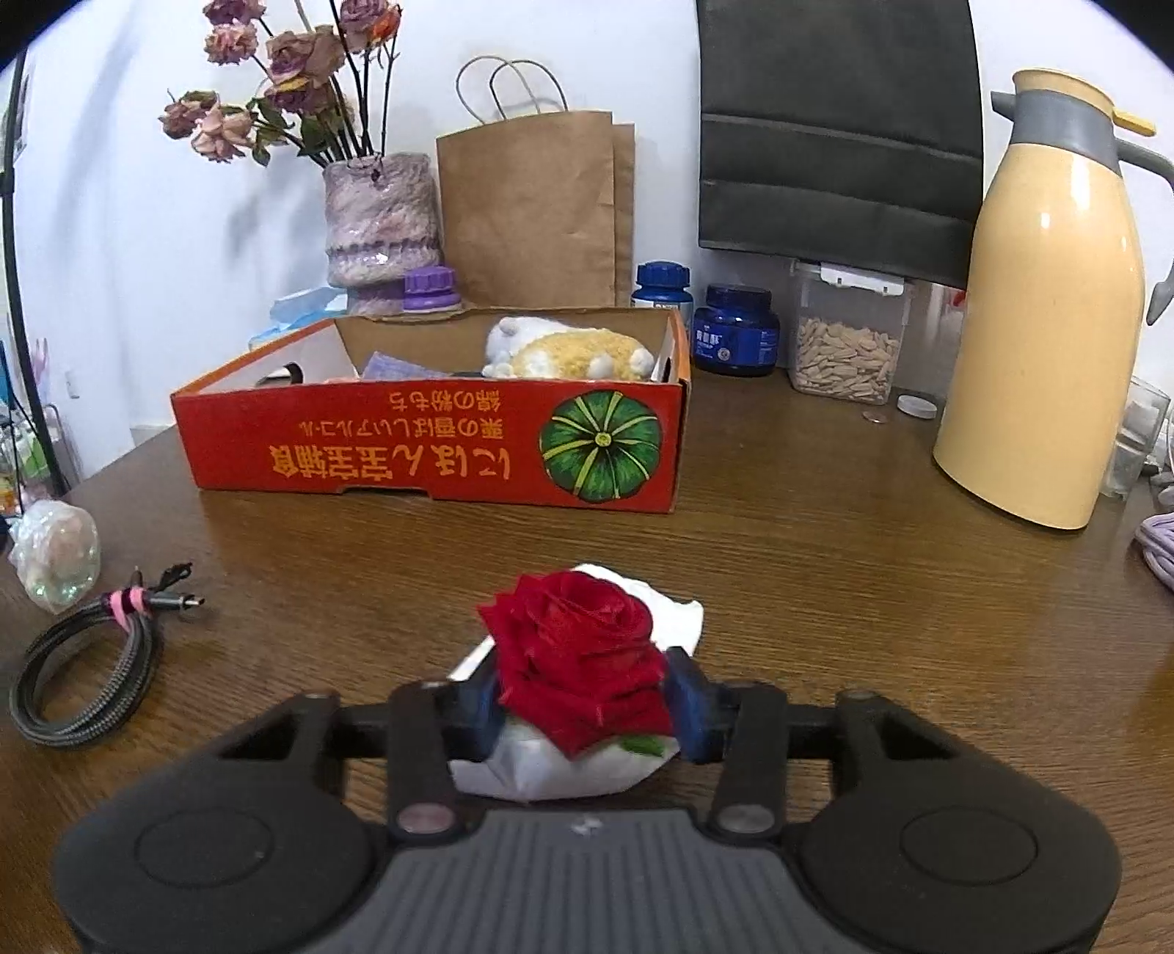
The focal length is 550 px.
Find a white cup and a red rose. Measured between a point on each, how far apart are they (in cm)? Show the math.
White cup: at (558, 771), depth ~ 11.6 cm
Red rose: at (580, 654), depth ~ 11.6 cm
Gap across the image ~ 2.9 cm
Depth gap = 11.6 - 11.6 = 0.0 cm
Total distance = sqrt(gap across the image**2 + depth gap**2) = sqrt(2.9**2 + 0.0**2) = 2.9 cm
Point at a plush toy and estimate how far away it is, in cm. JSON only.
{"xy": [566, 349], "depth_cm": 27.7}
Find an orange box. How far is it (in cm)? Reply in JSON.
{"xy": [441, 448], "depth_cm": 27.0}
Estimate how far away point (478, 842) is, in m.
0.051
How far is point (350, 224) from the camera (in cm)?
46.4
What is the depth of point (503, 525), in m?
0.269
